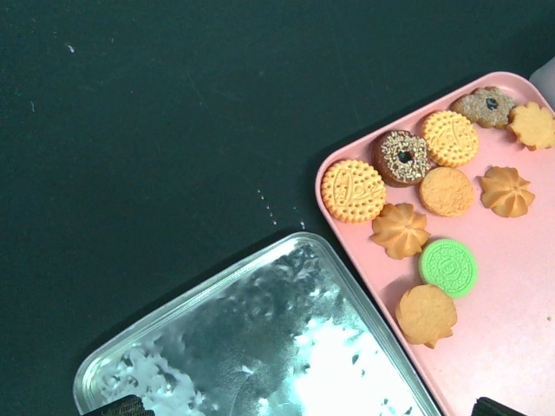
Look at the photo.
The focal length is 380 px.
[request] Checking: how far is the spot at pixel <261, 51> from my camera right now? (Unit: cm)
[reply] 31.6 centimetres
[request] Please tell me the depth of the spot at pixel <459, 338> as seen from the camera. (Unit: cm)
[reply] 25.9 centimetres
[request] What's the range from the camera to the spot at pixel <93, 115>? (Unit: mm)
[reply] 294 millimetres
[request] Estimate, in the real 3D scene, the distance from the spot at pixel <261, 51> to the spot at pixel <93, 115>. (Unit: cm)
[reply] 14.0 centimetres
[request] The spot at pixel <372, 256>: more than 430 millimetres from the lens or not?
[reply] No
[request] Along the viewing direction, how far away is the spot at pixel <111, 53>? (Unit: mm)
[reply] 309 millimetres
